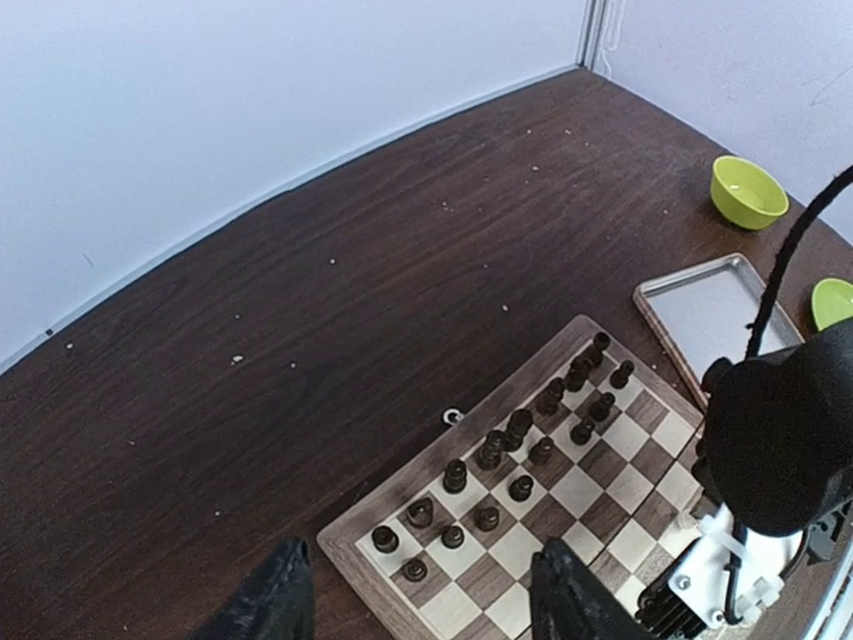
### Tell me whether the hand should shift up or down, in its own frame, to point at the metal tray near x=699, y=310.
Down.

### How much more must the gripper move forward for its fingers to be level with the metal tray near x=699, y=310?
About 33.6 cm.

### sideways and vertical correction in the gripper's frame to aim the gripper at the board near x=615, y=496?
Right: 14.1 cm, down: 15.8 cm.

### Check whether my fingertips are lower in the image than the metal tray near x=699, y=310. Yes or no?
Yes.

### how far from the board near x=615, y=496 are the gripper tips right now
About 26.8 cm.

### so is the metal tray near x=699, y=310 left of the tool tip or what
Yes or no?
No.

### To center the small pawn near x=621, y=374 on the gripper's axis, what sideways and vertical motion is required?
Right: 15.7 cm, down: 9.8 cm.

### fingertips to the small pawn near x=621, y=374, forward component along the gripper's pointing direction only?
About 23.8 cm.

